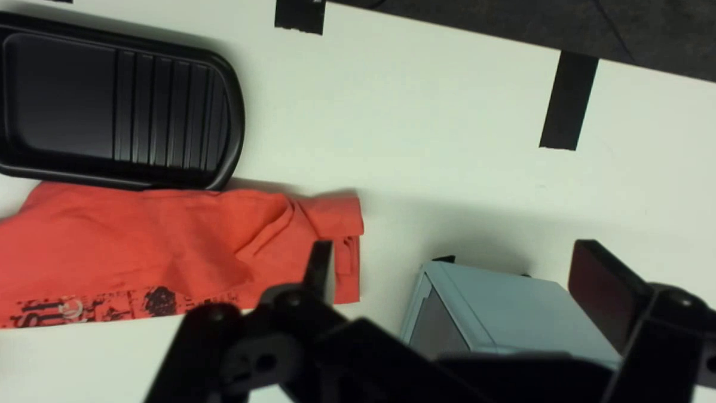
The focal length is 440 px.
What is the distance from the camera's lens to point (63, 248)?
0.48m

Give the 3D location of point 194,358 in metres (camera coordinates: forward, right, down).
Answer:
(0.093, -0.034, 0.033)

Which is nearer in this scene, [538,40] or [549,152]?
[549,152]

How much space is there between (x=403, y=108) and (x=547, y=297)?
0.27 meters

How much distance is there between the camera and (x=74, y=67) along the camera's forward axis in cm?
43.6

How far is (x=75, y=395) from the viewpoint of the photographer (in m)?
0.55

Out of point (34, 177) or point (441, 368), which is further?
point (34, 177)

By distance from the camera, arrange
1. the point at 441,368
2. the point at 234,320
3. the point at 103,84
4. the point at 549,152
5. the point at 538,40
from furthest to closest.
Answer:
the point at 538,40, the point at 549,152, the point at 103,84, the point at 234,320, the point at 441,368

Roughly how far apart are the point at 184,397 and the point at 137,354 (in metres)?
0.54

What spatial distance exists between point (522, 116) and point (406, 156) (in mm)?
146

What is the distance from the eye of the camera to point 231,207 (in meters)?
0.48

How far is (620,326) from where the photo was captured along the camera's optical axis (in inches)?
5.05

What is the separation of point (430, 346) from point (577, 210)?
0.27 metres

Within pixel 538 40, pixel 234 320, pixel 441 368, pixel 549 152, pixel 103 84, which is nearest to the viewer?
pixel 441 368

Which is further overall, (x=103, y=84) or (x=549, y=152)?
(x=549, y=152)

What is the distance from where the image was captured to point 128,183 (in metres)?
0.46

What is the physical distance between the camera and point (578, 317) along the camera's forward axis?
0.46 m

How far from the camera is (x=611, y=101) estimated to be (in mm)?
522

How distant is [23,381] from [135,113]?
1.181 ft

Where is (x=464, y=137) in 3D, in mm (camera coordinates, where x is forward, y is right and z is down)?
(513, 125, -75)

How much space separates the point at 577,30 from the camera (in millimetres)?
1287

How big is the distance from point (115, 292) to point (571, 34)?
134.0cm

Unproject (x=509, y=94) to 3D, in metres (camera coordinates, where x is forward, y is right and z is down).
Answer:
(0.505, 0.175, -0.124)
